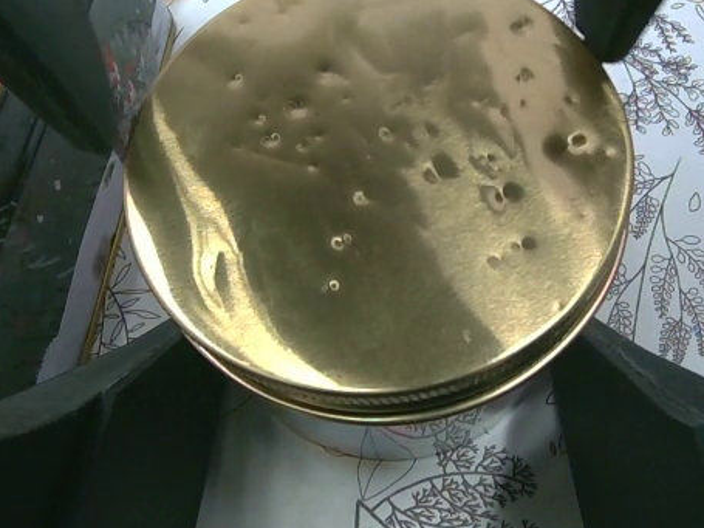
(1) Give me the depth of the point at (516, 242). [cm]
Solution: 8.7cm.
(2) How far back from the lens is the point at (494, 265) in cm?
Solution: Depth: 8.6cm.
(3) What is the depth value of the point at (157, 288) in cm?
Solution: The camera is 9.1cm from the point at (157, 288).
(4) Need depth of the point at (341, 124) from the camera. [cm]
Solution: Depth: 9.8cm.
